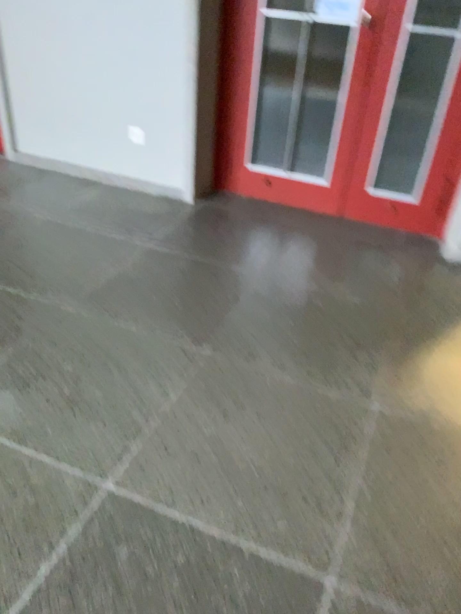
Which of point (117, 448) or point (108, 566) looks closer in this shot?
point (108, 566)

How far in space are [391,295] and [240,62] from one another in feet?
5.49

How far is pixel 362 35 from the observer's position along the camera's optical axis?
8.86 feet

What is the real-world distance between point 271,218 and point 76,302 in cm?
138

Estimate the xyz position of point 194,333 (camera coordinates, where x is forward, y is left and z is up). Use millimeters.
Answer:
(2131, 147, -138)

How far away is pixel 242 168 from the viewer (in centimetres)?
334

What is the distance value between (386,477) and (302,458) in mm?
264

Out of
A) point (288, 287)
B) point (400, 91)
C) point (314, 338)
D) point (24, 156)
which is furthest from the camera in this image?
point (24, 156)

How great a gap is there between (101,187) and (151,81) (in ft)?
2.49

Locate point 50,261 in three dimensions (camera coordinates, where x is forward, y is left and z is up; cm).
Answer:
(254, 89, 19)

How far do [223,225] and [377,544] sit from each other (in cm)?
202

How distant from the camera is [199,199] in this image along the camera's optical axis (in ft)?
10.8

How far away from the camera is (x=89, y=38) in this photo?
9.94 feet

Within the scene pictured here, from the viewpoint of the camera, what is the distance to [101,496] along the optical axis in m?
1.46

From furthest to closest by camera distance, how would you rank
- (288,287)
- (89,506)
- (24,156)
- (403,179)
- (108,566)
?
(24,156), (403,179), (288,287), (89,506), (108,566)

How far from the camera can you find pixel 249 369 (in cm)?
197

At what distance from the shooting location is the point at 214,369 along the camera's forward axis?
1954mm

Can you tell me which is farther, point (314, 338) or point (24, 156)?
point (24, 156)

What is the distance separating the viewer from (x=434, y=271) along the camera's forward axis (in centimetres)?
273

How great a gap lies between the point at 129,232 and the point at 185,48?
1058 mm

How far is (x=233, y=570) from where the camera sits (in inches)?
51.4

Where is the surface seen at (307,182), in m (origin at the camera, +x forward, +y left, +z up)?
(3.21, -0.49, 0.75)

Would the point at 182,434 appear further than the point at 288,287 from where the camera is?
No
